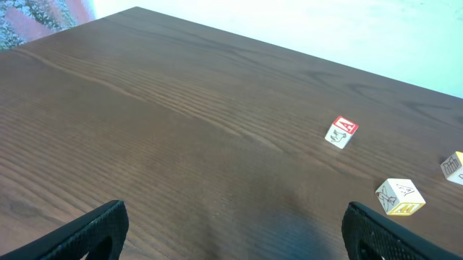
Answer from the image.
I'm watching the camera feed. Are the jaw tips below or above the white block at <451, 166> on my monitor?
below
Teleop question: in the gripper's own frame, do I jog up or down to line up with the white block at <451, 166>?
down
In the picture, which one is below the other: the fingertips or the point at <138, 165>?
the fingertips
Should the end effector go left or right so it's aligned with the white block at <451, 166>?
right
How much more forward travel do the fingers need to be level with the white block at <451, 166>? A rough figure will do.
about 195 millimetres
